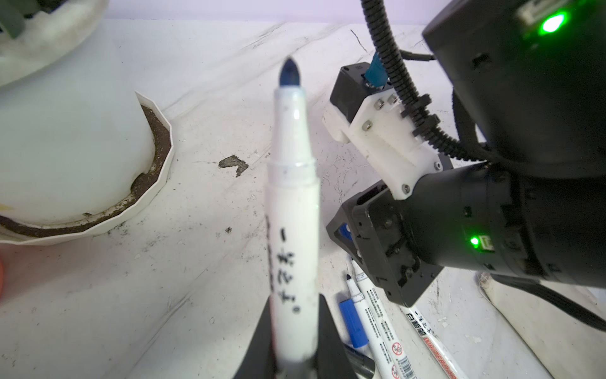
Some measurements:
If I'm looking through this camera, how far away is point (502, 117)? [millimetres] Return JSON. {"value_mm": 73}
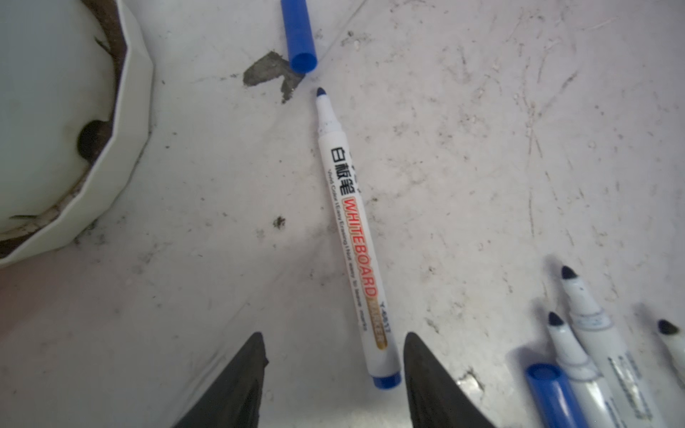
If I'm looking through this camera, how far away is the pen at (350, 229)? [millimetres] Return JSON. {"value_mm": 104}
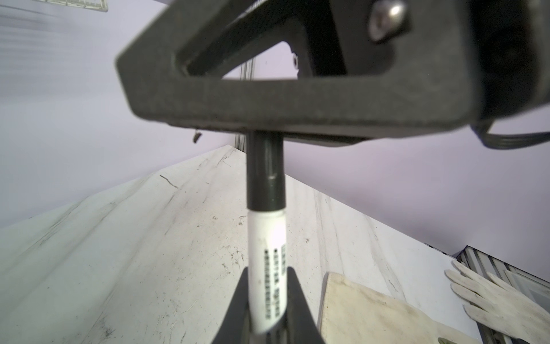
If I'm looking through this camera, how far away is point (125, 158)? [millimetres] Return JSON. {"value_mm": 428}
